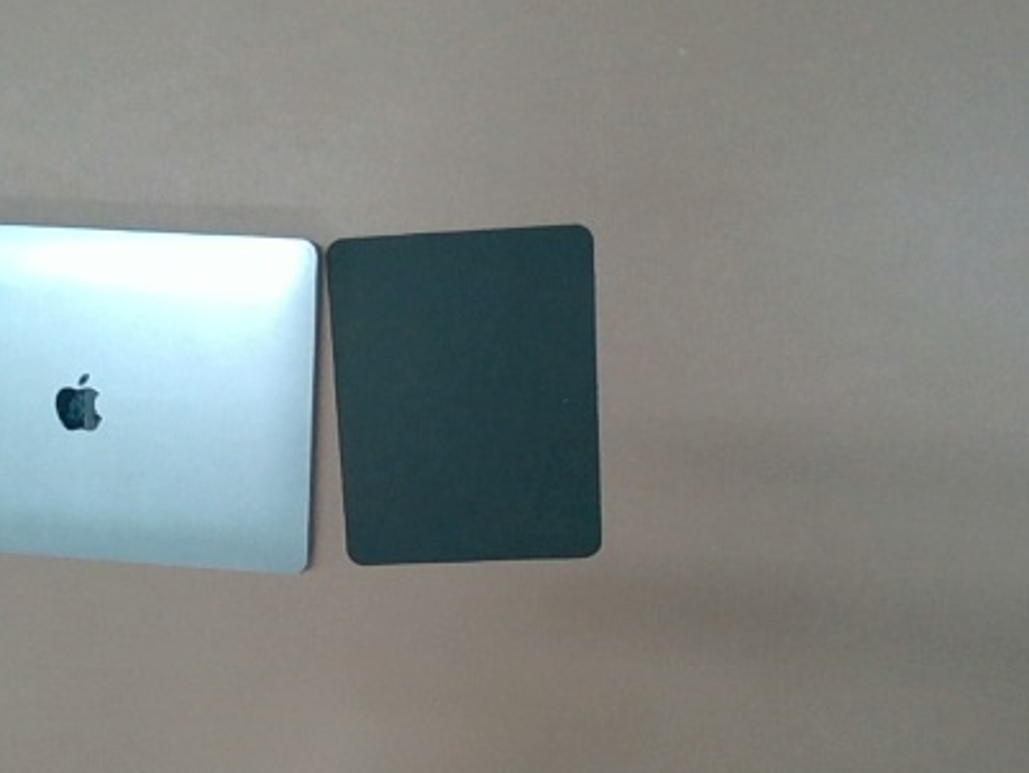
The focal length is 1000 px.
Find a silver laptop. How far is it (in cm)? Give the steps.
Pixel: (85, 395)
Edge pixels: (68, 553), (84, 228)
Size in the image = sqrt((84 - 68)**2 + (553 - 228)**2) = 325 px
True size ~ 20.9 cm
Depth = focal length * true size / size in the image = 1000 * 20.9 / 325 = 64.3 cm
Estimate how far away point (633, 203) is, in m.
0.60
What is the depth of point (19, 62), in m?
0.61
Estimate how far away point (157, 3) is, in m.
0.59
